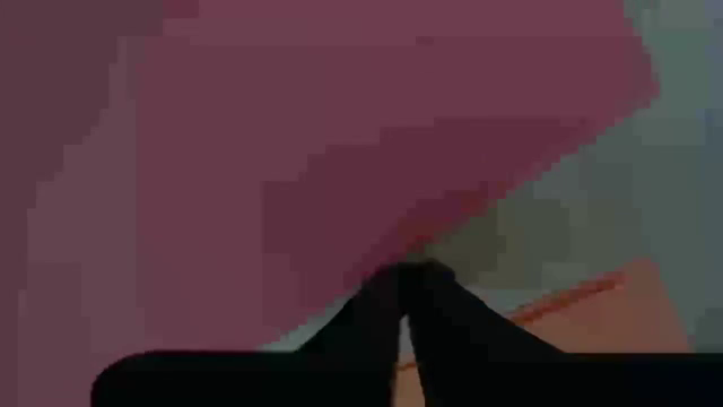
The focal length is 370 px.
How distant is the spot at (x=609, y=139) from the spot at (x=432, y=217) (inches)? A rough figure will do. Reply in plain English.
Around 2 inches.

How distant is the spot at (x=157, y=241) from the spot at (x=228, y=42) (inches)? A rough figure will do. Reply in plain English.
Around 3 inches.

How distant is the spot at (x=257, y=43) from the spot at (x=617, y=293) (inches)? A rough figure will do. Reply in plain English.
Around 5 inches.

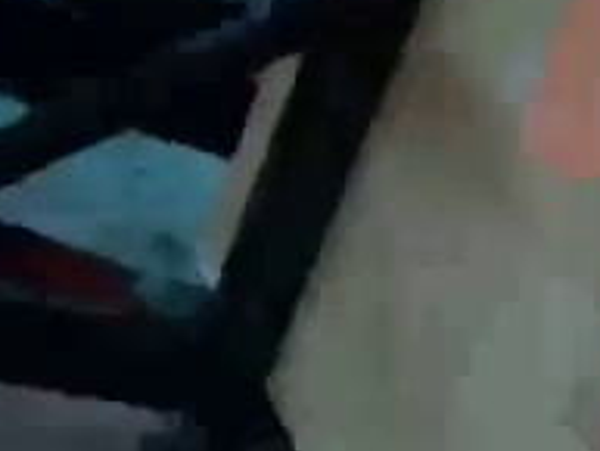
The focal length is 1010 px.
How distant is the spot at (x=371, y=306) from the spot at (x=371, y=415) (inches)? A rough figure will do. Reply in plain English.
Around 2 inches.

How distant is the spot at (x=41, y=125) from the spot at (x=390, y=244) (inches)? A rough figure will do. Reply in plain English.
Around 6 inches.

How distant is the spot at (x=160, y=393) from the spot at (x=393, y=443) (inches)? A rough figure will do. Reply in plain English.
Around 6 inches.

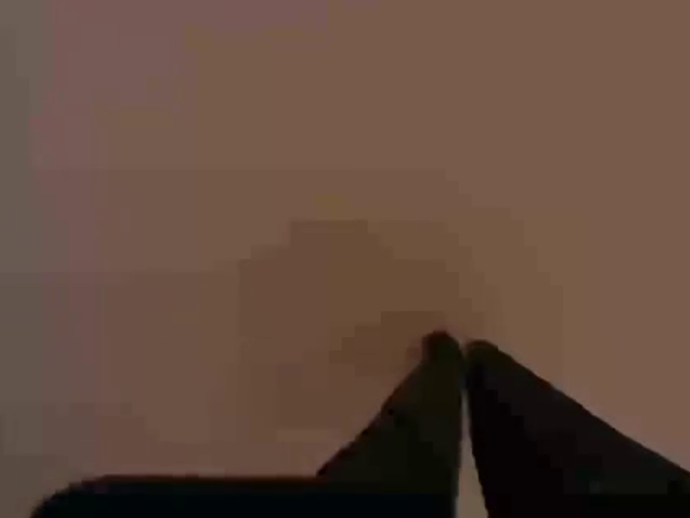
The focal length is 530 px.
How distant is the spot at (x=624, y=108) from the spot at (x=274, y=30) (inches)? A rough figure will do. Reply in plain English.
Around 3 inches.

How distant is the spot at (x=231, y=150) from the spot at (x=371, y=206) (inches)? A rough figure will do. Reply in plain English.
Around 1 inch.

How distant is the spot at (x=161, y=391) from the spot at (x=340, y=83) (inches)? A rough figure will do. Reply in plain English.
Around 3 inches.

